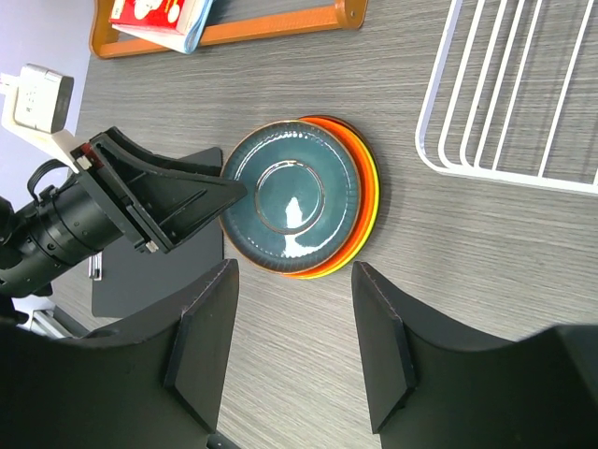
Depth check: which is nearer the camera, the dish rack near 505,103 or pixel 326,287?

The dish rack near 505,103

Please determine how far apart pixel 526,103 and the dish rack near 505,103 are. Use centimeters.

Approx. 1.5 centimeters

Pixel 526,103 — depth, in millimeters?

Approx. 273 millimeters

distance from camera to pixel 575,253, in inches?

Approx. 9.8 inches

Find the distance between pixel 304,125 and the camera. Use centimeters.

Approx. 33.5 centimeters

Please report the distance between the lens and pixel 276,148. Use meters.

Approx. 0.346 meters

